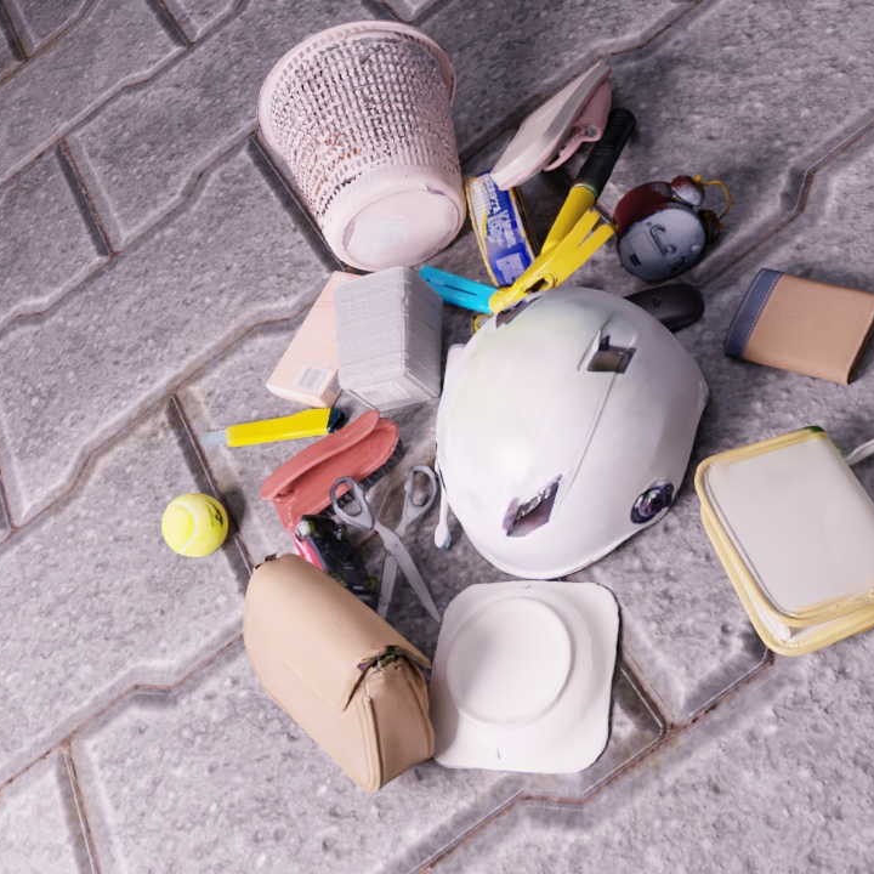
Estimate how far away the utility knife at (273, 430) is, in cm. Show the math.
Edges: (201, 440), (346, 417)
Real span parallel to the image plane ~ 15.7 cm
Apparent span = sqrt((346 - 201)**2 + (440 - 417)**2) = 147 px
Focal length ~ 1110 px
Distance = focal length * real span / apparent span = 1110 * 15.7 / 147 = 118.6 cm
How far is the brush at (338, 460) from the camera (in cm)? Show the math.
Edges: (275, 509), (394, 421)
Real span parallel to the image plane ~ 14.4 cm
Apparent span = sqrt((394 - 275)**2 + (509 - 421)**2) = 148 px
Distance = focal length * real span / apparent span = 1110 * 14.4 / 148 = 108.0 cm
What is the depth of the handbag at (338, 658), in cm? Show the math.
Edges: (251, 575), (430, 757)
Real span parallel to the image plane ~ 21.2 cm
Apparent span = sqrt((430 - 251)**2 + (757 - 575)**2) = 255 px
Distance = focal length * real span / apparent span = 1110 * 21.2 / 255 = 92.3 cm
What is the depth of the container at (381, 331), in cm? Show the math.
Edges: (389, 268), (389, 411)
Real span parallel to the image plane ~ 14.3 cm
Apparent span = 411 - 268 = 143 px
Distance = focal length * real span / apparent span = 1110 * 14.3 / 143 = 111.0 cm
